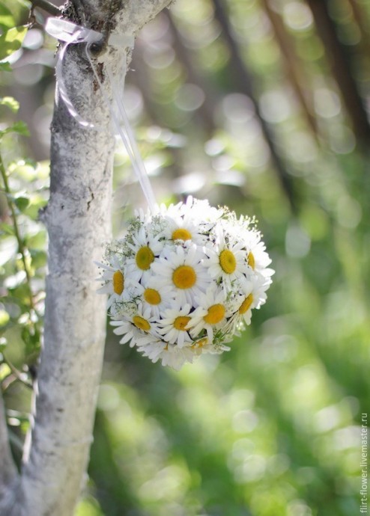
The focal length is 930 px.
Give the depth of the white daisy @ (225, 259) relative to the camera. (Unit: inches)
It's about 31.6 inches away.
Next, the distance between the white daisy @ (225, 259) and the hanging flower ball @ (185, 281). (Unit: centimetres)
Around 4.1 centimetres.
